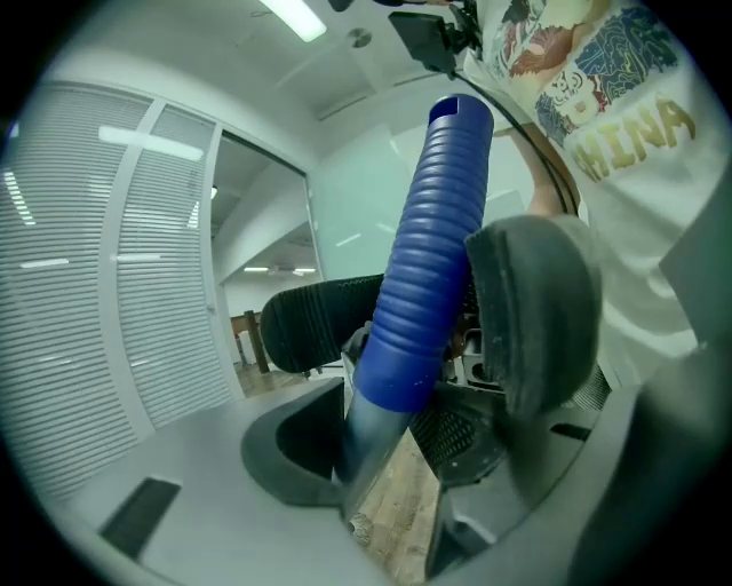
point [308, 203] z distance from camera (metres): 1.569
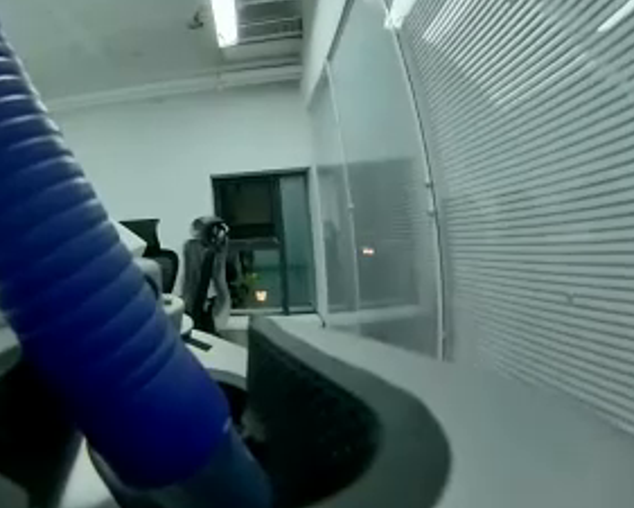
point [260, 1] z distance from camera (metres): 3.076
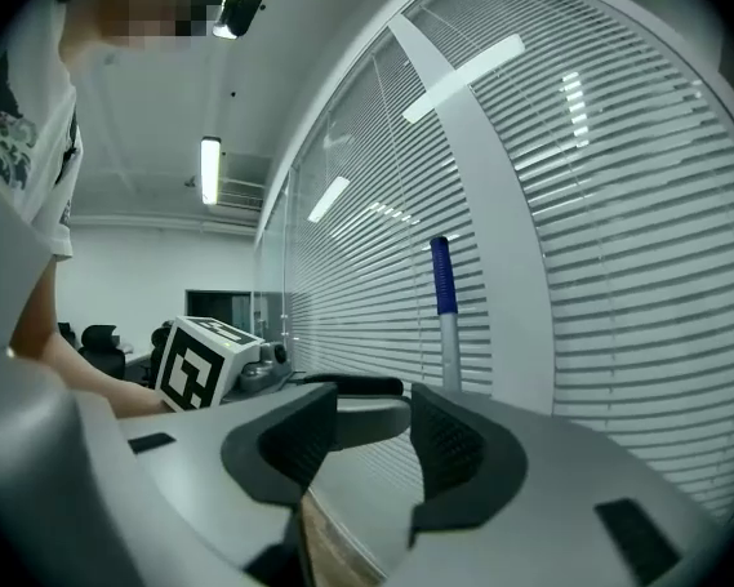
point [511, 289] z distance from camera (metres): 0.253
